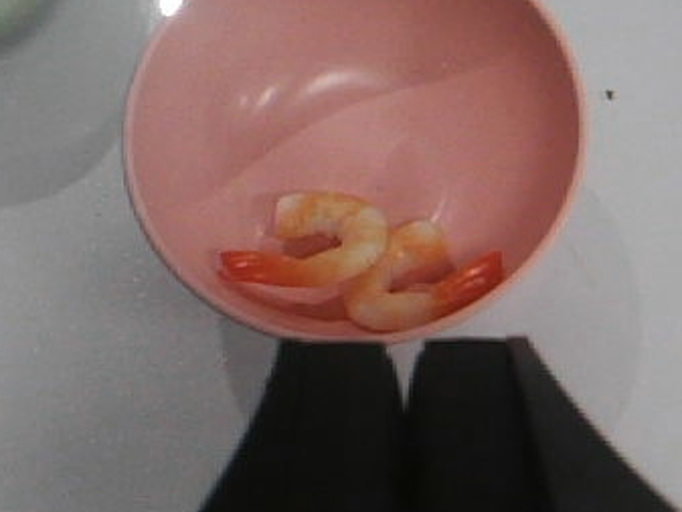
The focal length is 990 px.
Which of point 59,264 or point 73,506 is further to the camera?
point 59,264

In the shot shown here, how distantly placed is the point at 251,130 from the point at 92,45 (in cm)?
7.9

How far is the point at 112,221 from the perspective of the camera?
13.78 inches

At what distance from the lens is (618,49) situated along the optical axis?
0.35 meters

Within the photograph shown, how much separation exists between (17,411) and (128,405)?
0.116 feet

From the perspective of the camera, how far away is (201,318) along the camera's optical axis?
13.29 inches

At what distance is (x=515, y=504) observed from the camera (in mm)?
88

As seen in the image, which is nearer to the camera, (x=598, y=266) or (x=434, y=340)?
(x=434, y=340)

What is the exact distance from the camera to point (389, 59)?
34.2 cm

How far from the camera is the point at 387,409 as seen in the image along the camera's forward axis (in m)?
0.10

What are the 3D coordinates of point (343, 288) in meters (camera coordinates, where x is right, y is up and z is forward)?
(0.001, -0.010, 0.313)

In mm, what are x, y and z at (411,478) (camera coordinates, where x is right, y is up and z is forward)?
(7, -20, 93)

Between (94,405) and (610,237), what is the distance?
178 mm

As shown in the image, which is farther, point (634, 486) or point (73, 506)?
point (73, 506)

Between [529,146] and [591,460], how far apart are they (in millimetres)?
230

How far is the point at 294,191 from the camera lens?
337mm

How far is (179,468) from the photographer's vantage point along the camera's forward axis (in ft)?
1.06

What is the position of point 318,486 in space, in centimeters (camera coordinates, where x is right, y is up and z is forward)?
(-0.2, -1.9, 8.7)

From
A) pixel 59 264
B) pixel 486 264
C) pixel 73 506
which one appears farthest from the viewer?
pixel 59 264

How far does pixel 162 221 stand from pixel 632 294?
0.15 meters

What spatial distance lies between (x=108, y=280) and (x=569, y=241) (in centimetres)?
15.6

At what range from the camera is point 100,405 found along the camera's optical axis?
0.33 metres

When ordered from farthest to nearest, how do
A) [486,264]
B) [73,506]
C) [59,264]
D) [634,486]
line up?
[59,264], [73,506], [486,264], [634,486]
